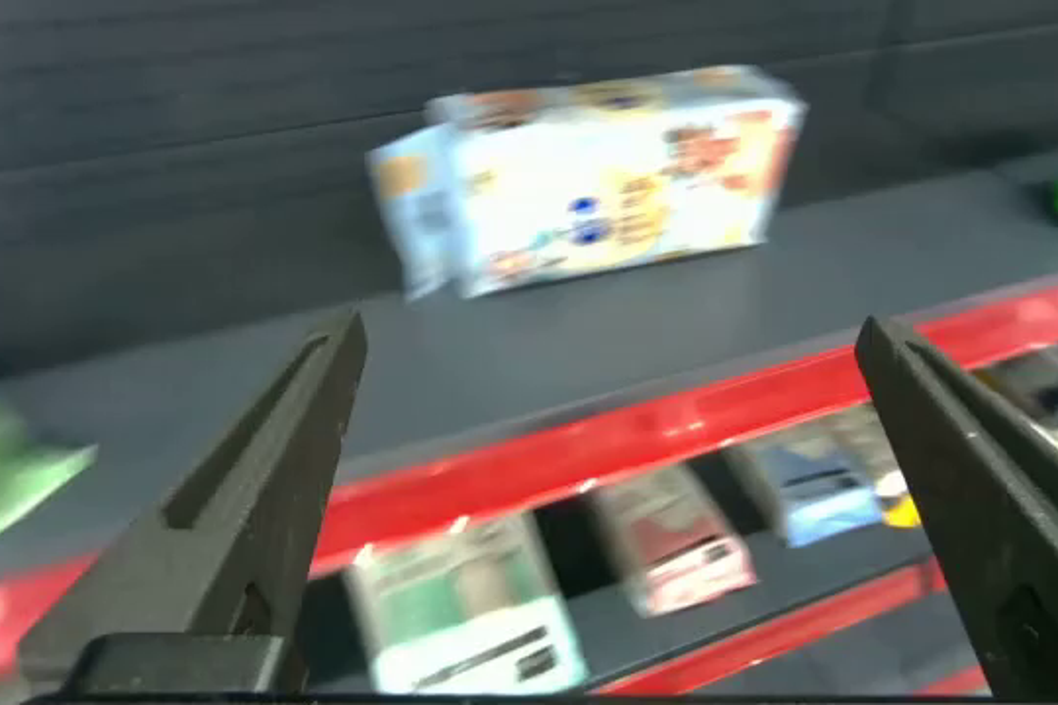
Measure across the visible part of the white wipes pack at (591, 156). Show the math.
Real size ≈ 11.5 cm
Endpoints: (578, 85), (612, 270)
Size in pixels = √((612 − 578)² + (270 − 85)²) = 188 px
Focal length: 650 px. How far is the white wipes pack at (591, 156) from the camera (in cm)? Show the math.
Depth = focal length × real size / size in pixels = 650 × 11.5 / 188 = 39.8 cm
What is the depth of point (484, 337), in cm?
38.6
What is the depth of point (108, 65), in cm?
44.2
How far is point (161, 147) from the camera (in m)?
0.482
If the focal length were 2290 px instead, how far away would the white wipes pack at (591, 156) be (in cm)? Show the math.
Depth = focal length × real size / size in pixels = 2290 × 11.5 / 188 = 140.1 cm
